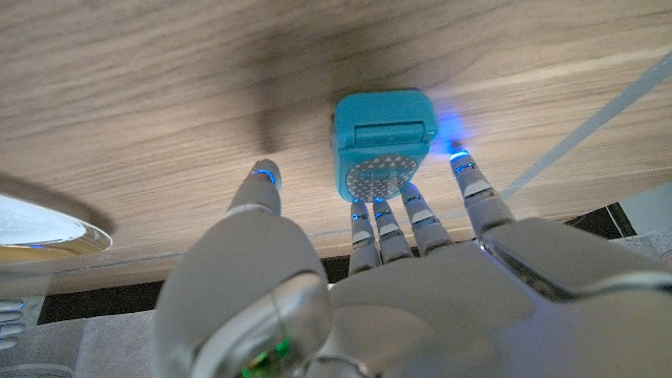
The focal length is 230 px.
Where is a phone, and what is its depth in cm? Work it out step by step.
Position in the image: (383, 137)
Opposite edges: (333, 149), (433, 142)
Size in the image = √((433 − 333)² + (149 − 142)²) = 100 px
Real size ≈ 5.1 cm
Distance = focal length × real size ÷ size in the image = 230 × 5.1 ÷ 100 = 11.7 cm
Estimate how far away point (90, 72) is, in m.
0.100
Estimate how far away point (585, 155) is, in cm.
21.0
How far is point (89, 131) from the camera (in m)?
0.130
